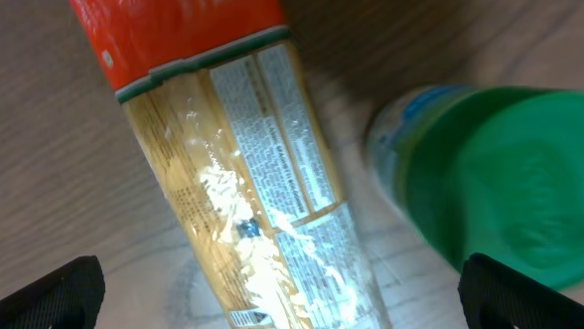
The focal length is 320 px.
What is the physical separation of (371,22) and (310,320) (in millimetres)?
152

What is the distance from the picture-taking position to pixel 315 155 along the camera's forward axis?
0.474 feet

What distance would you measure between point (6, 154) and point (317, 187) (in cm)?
16.6

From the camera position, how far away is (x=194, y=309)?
7.69 inches

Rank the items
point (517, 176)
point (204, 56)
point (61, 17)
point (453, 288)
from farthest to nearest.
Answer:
point (453, 288), point (61, 17), point (204, 56), point (517, 176)

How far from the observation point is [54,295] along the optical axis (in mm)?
73

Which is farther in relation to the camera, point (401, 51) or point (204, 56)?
point (401, 51)

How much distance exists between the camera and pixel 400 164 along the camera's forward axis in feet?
0.409

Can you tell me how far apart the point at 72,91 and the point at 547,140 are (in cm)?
20.0

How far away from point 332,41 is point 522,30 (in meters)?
0.098

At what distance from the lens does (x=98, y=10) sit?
12.3 cm

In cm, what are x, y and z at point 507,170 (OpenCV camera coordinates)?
(6.3, 0.2, 9.4)

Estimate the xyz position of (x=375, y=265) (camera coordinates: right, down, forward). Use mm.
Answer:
(51, 61, 194)

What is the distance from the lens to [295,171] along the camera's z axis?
0.470 feet

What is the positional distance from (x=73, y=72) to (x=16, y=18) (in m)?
0.034

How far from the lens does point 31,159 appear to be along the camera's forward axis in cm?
16.8

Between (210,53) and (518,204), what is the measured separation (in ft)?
0.389

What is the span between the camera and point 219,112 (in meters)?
0.134

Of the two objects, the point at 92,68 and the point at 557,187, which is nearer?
the point at 557,187

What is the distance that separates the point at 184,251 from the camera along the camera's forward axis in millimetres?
186

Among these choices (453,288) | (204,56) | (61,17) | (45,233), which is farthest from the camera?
(453,288)

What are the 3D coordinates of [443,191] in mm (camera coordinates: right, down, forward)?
(46, 8, 99)

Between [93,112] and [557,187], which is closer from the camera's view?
[557,187]
